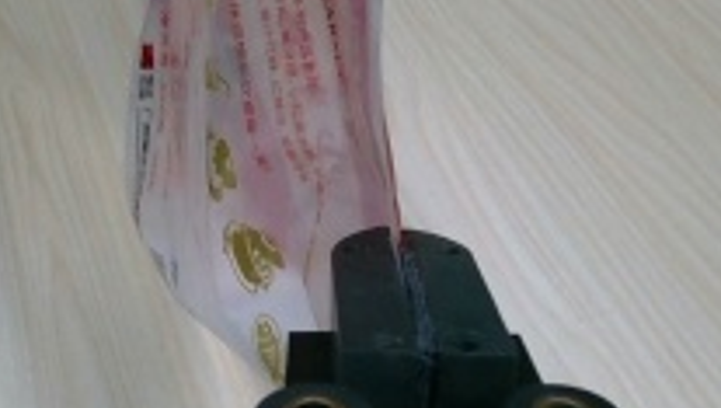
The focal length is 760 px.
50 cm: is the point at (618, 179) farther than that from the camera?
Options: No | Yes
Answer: No
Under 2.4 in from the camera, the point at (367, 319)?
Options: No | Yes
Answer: No
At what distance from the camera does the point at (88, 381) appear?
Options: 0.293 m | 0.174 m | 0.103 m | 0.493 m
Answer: 0.293 m
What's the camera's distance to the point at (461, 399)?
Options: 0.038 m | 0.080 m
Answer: 0.080 m
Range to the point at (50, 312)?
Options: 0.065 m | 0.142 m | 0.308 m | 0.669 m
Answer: 0.308 m
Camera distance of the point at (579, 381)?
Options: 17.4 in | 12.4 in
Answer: 12.4 in
